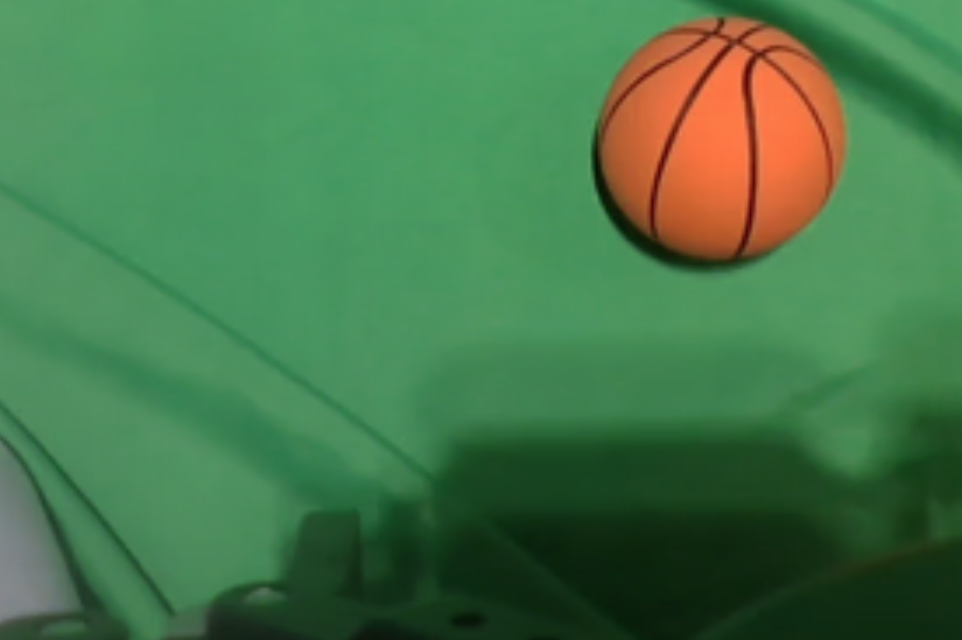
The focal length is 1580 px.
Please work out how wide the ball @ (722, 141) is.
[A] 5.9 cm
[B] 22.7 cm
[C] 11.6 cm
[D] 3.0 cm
[A] 5.9 cm
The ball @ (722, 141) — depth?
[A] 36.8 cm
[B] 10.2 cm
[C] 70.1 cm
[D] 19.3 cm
[A] 36.8 cm
